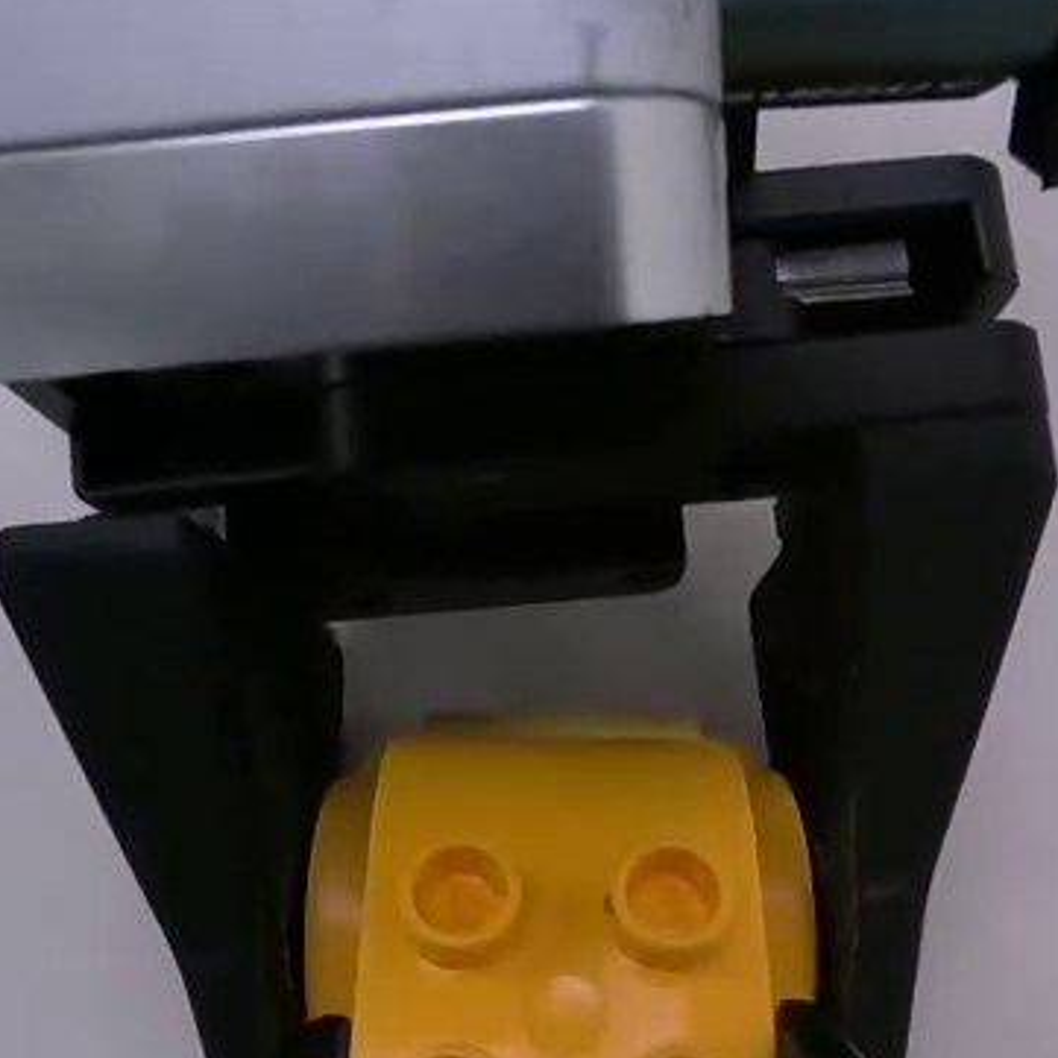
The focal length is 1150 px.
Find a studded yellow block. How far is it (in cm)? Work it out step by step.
Pixel: (561, 912)
Endpoints: (353, 1034), (772, 1034)
Span in the image = 772 - 353 = 419 px
Real span: about 3.2 cm
Distance = focal length * real span / span in the image = 1150 * 3.2 / 419 = 8.8 cm
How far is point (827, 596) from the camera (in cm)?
10.9
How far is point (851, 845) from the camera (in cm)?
10.8
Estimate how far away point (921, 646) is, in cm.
10.3
